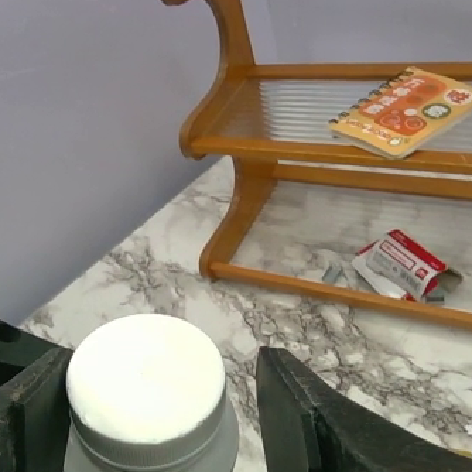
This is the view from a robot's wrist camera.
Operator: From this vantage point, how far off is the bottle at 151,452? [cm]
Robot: around 12.5 centimeters
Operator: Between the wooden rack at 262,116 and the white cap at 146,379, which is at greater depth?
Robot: the wooden rack
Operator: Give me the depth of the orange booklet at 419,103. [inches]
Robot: around 17.8 inches
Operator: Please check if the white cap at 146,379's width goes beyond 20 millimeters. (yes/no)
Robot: yes
